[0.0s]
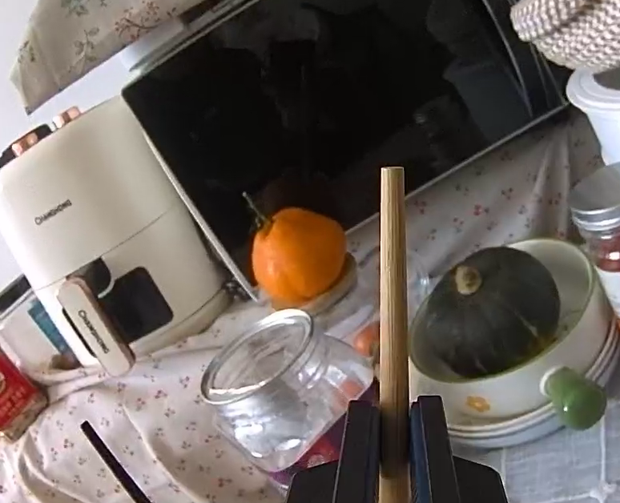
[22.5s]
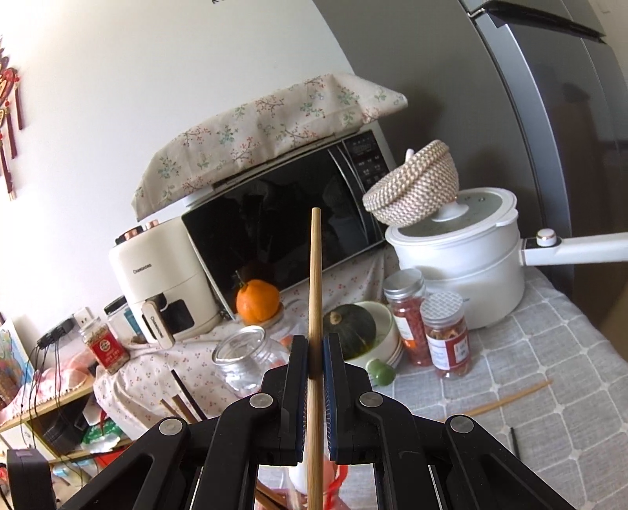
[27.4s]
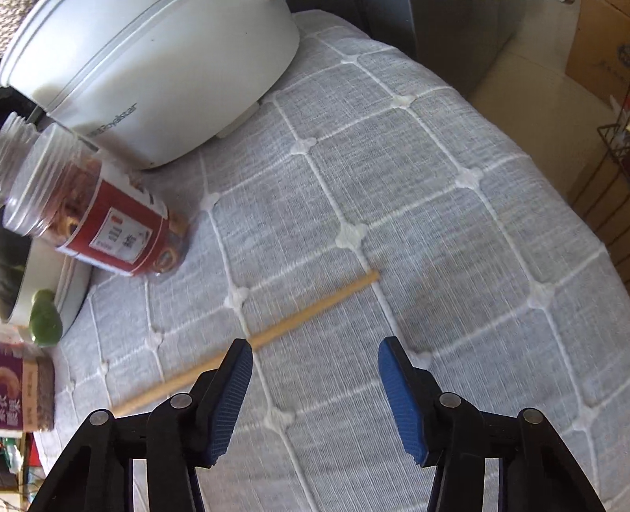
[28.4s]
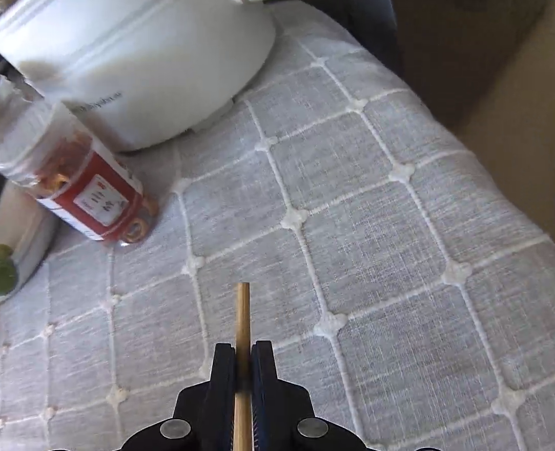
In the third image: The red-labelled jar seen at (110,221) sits 13cm from the camera.
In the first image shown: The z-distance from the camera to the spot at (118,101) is 67cm.
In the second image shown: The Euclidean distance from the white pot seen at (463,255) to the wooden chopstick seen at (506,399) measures 21cm.
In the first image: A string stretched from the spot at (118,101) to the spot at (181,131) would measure 16cm.
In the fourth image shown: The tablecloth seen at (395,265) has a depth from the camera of 20cm.
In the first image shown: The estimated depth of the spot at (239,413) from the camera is 35cm.
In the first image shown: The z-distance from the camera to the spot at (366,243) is 61cm.
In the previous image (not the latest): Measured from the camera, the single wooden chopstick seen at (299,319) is 15cm away.
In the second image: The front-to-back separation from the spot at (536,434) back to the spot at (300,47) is 56cm.
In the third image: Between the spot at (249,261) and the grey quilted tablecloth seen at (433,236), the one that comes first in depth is the grey quilted tablecloth seen at (433,236).
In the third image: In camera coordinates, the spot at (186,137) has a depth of 18cm.
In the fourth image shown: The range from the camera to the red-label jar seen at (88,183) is 22cm.
